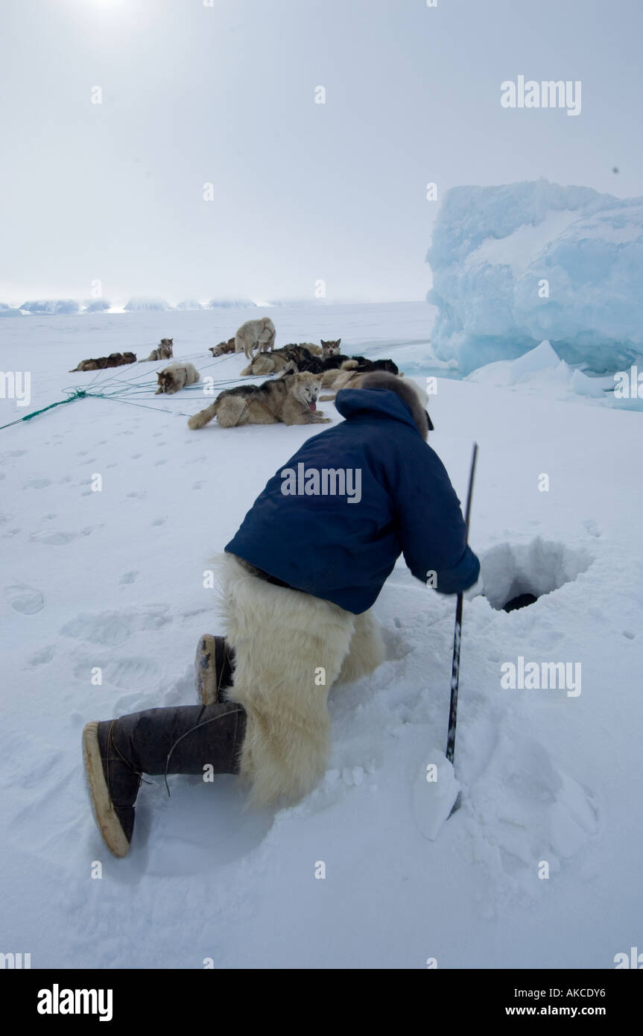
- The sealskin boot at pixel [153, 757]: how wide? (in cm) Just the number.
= 14.5
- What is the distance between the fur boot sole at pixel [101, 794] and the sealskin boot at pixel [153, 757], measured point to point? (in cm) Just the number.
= 12.8
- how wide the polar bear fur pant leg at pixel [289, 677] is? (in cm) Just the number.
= 31.4
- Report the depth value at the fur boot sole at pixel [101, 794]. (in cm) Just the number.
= 128.0
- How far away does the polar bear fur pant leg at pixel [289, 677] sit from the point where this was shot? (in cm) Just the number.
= 130.6
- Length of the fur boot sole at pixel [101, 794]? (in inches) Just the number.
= 11.2
